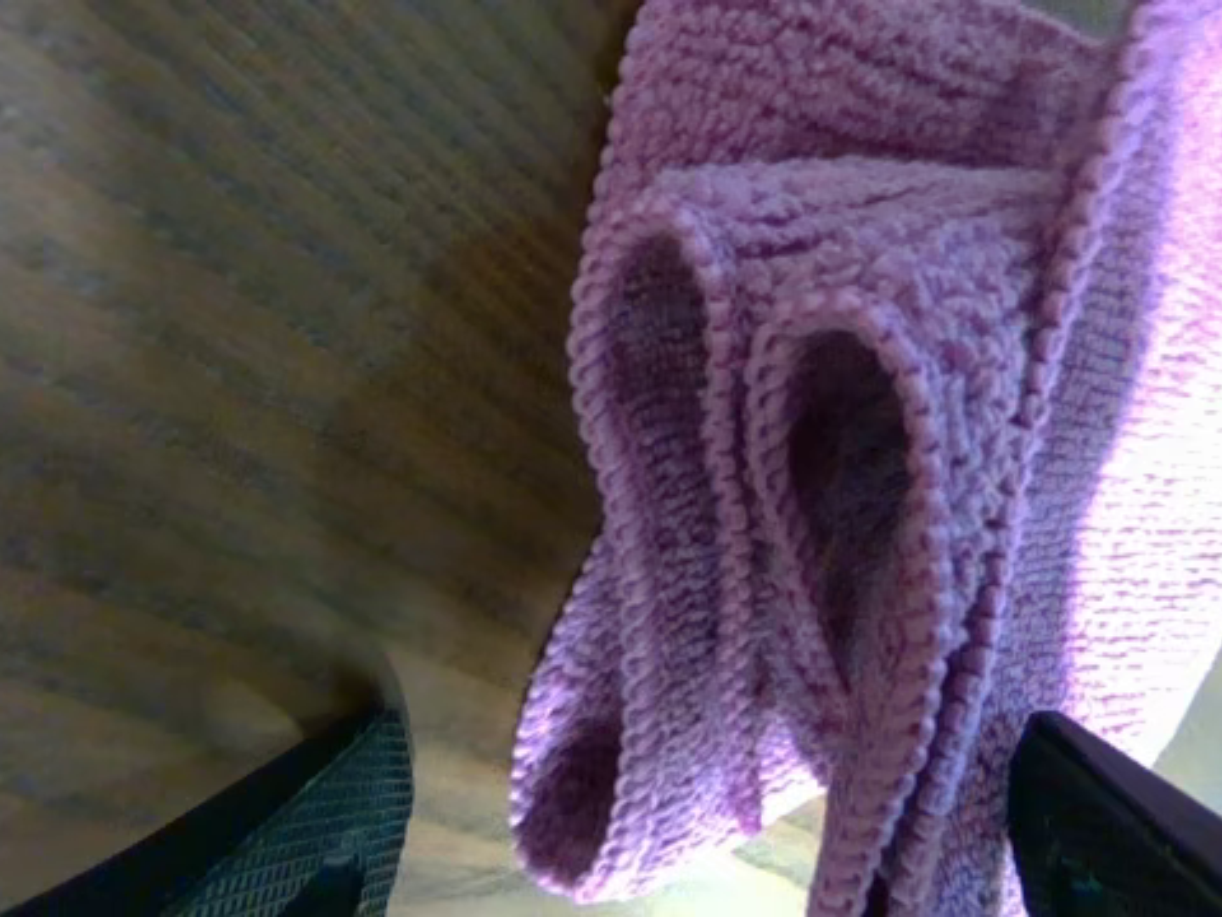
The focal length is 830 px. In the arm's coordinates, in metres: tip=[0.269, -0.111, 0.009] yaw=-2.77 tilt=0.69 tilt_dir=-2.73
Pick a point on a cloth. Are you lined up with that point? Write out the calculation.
Cloth: at (968, 322)
Going straight down, the gripper lands at: (693, 752)
Gap right in the image: about 0.010 m
Gap up in the image: about 0.054 m
Image right, in the arm's axes = (cos(yaw), sin(yaw)) = (cos(-2.77), sin(-2.77)) = (-0.932, -0.363)
Image up, in the arm's axes = (-sin(yaw), cos(yaw)) = (0.363, -0.932)
Move = gap right * image right + gap up * image up = 0.010 * (-0.932, -0.363) + 0.054 * (0.363, -0.932) = (0.010, -0.054) m
Target = tip + move = (0.269, -0.111) + (0.010, -0.054) = (0.279, -0.165) m
Length of the move = sqrt(0.010^2 + (-0.054)^2) = 0.055 m
Lined up (within 0.02 m)? 0.055 >= 0.02, so no
